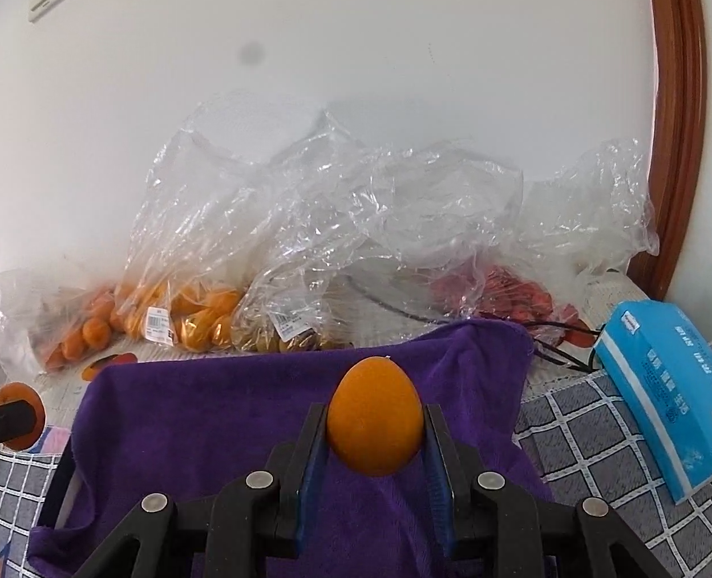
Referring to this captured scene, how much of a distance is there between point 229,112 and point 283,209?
0.14 m

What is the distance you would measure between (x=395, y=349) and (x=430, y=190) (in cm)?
12.0

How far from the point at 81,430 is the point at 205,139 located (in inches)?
10.26

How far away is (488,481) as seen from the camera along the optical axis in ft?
0.22

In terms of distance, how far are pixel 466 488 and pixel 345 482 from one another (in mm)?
157

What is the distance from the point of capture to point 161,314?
0.33m

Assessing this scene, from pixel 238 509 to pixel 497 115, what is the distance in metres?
0.40

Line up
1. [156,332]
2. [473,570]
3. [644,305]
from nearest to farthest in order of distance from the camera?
[473,570] < [644,305] < [156,332]

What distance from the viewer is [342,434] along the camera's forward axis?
95 mm

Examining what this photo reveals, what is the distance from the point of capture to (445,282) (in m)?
0.27

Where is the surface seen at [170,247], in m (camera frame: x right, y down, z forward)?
(-0.191, -0.047, 0.325)

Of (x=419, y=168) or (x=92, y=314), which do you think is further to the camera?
(x=92, y=314)

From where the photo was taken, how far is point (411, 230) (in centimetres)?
23.0

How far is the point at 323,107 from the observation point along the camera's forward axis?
32.6 centimetres

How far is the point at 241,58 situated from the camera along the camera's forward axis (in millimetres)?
294

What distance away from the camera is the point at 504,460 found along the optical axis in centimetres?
16.5

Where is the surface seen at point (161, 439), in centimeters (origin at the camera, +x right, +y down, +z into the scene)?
(-16.0, 11.7, 23.4)

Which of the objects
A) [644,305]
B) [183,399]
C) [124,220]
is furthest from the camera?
[124,220]

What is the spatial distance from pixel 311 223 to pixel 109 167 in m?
0.30

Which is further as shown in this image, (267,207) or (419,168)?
(267,207)

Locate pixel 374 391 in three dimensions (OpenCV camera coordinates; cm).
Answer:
(0.5, 3.0, 10.1)

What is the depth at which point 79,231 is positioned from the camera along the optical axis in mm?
374
